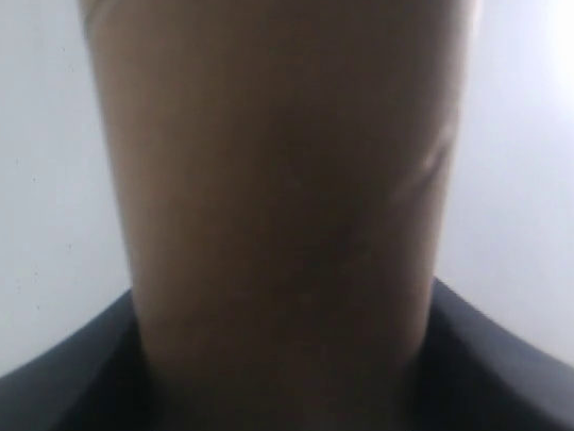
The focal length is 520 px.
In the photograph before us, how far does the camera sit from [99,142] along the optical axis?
1.948 ft

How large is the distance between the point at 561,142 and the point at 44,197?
1063 mm

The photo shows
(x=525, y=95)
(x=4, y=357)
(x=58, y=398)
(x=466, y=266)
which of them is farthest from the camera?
(x=525, y=95)

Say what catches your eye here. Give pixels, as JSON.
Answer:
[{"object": "cardboard tube", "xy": [286, 166]}]

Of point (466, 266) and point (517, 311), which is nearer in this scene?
point (466, 266)

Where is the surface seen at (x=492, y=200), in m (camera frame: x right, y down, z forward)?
(0.399, -0.030, 1.024)

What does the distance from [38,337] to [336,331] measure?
0.565m

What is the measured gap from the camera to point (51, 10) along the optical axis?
0.559 meters

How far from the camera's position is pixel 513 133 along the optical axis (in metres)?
1.061

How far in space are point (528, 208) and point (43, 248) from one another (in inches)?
36.61

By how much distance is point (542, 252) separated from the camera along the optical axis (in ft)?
3.696

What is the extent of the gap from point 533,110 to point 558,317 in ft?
1.483

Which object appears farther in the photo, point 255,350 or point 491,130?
point 491,130

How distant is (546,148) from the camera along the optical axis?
3.705 feet

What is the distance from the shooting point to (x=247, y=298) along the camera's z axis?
7.8 centimetres

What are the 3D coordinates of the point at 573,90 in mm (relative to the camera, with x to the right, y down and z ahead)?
(624, -272, 1142)

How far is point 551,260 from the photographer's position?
1.146 meters

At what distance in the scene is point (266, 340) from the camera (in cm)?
8.1
